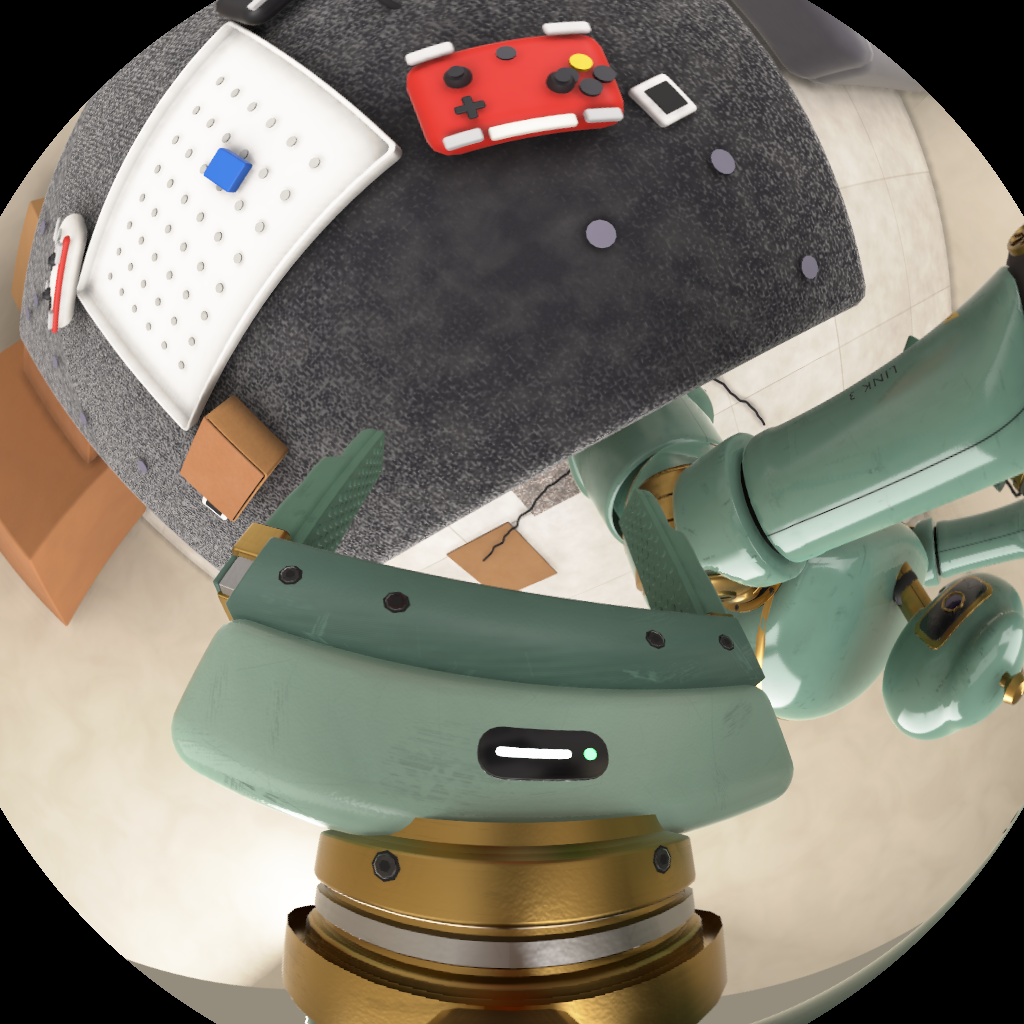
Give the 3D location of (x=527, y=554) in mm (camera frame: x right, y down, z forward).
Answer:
(68, 186, 1554)

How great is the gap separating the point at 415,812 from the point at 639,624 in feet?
0.178

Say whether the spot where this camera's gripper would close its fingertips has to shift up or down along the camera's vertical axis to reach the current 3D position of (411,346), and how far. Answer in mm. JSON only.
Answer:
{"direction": "up", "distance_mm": 151}

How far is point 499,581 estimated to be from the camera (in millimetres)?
1676

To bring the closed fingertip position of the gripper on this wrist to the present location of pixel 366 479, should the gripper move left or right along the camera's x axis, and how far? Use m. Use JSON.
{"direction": "left", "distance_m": 0.054}

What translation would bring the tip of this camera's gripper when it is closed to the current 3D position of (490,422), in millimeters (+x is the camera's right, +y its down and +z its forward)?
(-22, -83, 228)

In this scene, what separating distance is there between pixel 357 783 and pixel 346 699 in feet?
0.040

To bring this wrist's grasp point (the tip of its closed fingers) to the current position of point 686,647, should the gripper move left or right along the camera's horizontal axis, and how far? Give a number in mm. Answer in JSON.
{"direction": "right", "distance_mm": 37}

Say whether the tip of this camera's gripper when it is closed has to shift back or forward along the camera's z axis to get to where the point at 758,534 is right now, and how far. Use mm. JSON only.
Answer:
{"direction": "forward", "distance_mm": 23}

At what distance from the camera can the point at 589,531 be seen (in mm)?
1483

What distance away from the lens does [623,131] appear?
0.573ft

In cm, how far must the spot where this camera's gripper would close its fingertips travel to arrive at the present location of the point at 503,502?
122.6

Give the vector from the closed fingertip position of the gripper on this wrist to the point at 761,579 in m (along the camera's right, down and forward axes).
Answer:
(0.155, 0.056, 0.028)

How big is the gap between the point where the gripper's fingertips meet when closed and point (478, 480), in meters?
0.282

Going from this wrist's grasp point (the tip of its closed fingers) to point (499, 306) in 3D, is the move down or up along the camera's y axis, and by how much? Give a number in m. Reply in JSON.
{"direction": "up", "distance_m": 0.179}

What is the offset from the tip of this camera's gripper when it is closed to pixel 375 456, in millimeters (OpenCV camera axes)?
(-53, -7, -20)

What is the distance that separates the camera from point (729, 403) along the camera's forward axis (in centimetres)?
108.3

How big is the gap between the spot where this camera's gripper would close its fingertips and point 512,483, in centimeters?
28.5

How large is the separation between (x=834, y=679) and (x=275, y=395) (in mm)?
662

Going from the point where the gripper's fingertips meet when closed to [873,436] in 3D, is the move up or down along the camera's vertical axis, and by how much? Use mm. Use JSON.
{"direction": "up", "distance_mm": 19}
